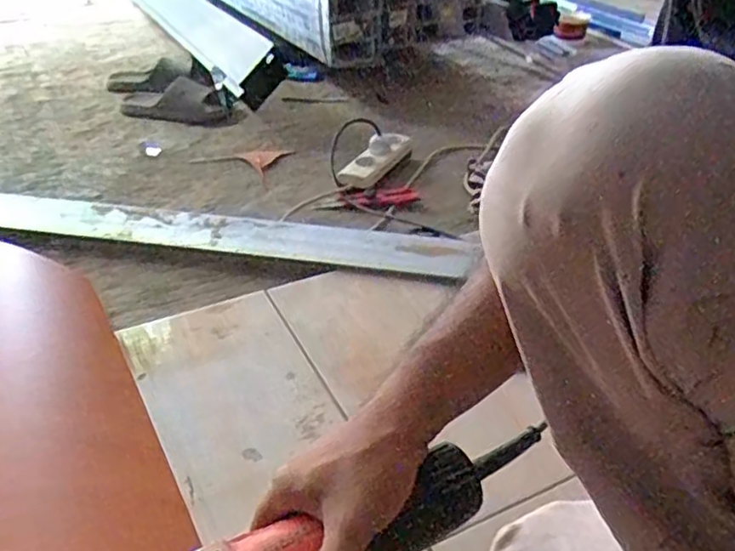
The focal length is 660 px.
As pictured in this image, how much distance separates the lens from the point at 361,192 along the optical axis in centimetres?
106.0

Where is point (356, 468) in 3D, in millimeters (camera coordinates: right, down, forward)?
(-6, 118, 401)

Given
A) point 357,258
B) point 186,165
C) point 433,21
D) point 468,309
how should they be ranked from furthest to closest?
1. point 433,21
2. point 186,165
3. point 357,258
4. point 468,309

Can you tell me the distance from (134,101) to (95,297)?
69.9cm

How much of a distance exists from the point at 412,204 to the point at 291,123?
426 mm

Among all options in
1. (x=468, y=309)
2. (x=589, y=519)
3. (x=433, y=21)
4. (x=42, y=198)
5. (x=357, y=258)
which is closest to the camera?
(x=468, y=309)

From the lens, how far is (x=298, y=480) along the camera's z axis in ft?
1.354

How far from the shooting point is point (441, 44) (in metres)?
1.514

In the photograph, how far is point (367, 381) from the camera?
70.6 cm

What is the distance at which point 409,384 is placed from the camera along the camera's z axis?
420 millimetres

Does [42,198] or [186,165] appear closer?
[42,198]

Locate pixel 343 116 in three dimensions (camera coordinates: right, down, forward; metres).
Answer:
(-0.053, -0.352, 1.452)

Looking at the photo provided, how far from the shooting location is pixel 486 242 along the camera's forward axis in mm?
314

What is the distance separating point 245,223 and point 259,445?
15.65 inches

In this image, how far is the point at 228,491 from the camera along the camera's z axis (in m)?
0.587

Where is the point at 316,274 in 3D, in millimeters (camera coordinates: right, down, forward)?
(-66, -2, 861)

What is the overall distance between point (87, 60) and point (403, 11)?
830 millimetres

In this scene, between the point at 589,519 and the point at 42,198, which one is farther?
the point at 42,198

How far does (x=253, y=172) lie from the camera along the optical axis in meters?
1.143

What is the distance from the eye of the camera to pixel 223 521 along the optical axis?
56.2 cm

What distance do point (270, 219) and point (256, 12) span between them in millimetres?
1006

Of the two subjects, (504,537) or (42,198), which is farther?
(42,198)

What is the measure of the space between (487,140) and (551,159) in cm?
99.1
